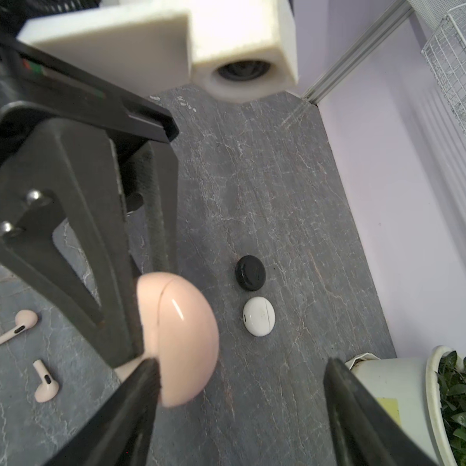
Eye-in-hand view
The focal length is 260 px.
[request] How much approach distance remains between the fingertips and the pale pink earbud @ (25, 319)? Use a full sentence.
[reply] In the pointing direction, the distance still to close between the jaws and the pale pink earbud @ (25, 319) is 11 cm.
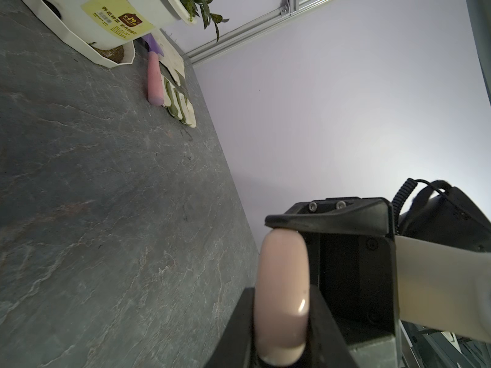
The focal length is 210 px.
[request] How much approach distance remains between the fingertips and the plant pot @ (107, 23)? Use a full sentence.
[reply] In the pointing direction, the distance still to close between the jaws and the plant pot @ (107, 23) is 25 cm.
